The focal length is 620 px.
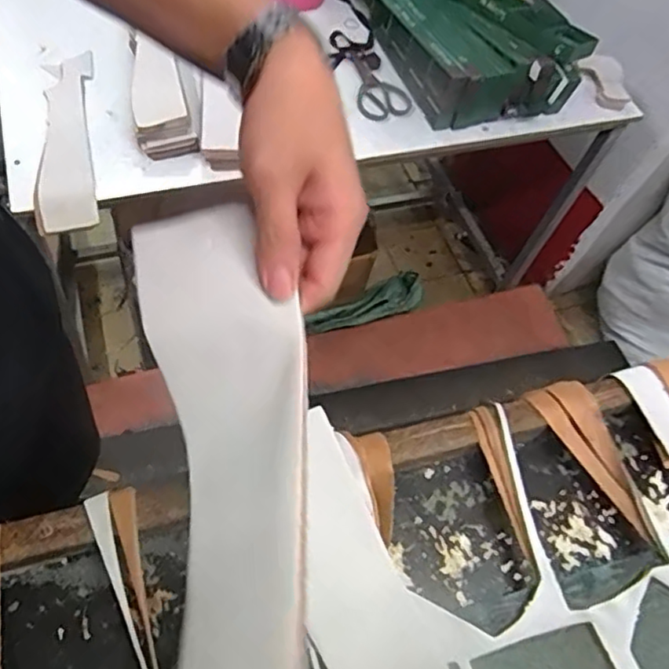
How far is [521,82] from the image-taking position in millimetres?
1190

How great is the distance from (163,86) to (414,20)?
1.713 feet

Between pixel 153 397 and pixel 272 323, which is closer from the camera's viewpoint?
pixel 272 323

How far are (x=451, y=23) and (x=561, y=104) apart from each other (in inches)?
10.85

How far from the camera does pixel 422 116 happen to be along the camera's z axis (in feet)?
3.984

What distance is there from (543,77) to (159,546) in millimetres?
1086

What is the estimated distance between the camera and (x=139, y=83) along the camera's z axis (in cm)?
102.4

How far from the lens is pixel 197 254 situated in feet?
1.103

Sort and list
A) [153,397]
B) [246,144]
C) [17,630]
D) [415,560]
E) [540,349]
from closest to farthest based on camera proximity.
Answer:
[246,144] < [17,630] < [415,560] < [153,397] < [540,349]

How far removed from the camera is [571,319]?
1.930m

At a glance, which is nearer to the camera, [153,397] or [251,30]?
[251,30]

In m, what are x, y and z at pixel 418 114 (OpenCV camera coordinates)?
(0.157, -0.426, 1.218)

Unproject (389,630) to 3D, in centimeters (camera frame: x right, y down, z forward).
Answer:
(3.5, 19.8, 42.4)

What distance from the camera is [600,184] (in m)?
1.628

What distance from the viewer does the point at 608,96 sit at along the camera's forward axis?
51.76 inches

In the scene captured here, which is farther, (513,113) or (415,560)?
(513,113)

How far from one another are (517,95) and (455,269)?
843 millimetres

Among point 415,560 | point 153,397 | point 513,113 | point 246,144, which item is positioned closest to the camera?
point 246,144

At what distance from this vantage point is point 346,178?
0.325 metres

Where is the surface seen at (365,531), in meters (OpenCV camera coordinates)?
(0.020, 0.143, 0.456)

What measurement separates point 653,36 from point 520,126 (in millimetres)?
469

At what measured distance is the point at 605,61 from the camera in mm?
1305

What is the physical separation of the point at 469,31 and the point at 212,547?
1.227 m
